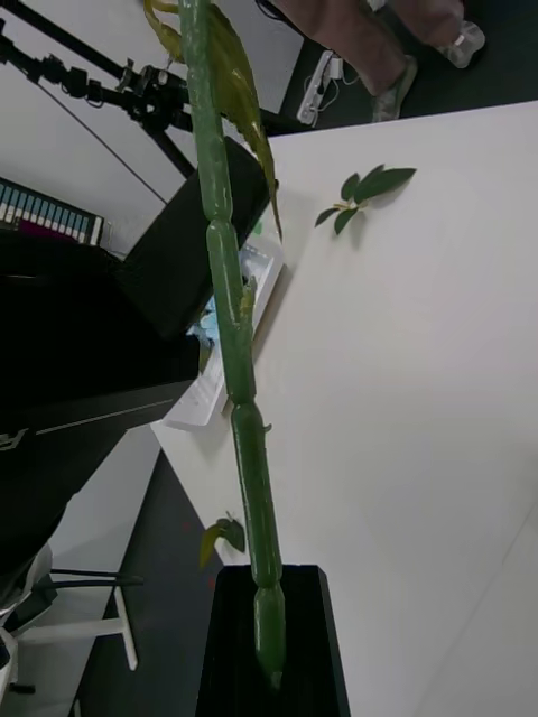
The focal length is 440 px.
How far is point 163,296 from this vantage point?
0.14 m

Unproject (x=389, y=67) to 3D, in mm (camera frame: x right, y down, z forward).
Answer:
(453, -1052, 1566)

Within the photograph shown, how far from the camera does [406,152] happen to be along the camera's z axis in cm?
57.3

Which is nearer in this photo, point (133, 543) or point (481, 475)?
point (481, 475)

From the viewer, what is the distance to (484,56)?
4.574 feet

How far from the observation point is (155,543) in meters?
2.80

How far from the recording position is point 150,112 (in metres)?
1.07

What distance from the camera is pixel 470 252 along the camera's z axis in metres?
0.47

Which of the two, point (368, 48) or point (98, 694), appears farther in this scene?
point (98, 694)

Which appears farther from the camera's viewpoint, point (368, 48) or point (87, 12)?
point (87, 12)

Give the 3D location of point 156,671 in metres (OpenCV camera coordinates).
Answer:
(-0.607, 1.770, 2.471)

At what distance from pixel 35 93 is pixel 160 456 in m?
2.14

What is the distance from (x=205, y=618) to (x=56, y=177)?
7.377 feet

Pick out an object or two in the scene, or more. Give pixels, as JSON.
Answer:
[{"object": "green stem", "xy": [229, 336]}]

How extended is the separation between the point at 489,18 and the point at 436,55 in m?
0.19

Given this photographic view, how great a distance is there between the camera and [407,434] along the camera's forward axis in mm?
486

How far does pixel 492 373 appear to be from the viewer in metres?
0.42

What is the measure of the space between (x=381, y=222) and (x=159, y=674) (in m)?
2.77
